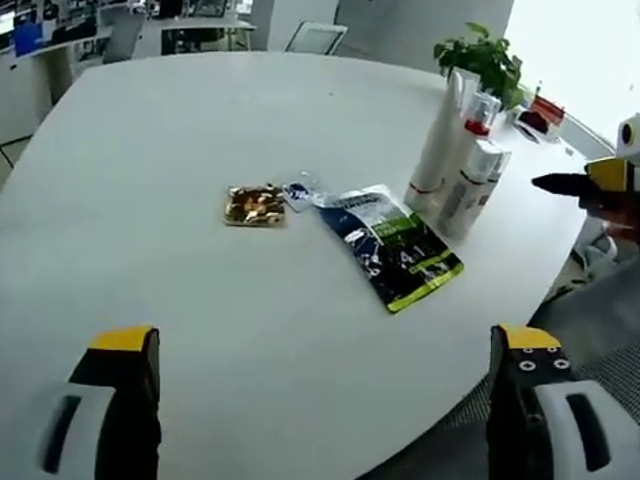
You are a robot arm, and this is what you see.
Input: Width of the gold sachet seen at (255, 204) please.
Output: Maybe 6.7 cm.
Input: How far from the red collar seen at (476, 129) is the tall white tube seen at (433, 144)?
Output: It's about 6.5 cm.
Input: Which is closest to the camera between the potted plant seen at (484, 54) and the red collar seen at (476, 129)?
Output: That's the red collar.
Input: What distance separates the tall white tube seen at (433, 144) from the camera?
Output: Somewhere near 30.7 cm.
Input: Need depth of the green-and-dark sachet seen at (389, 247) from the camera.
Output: 29.7 cm or so.
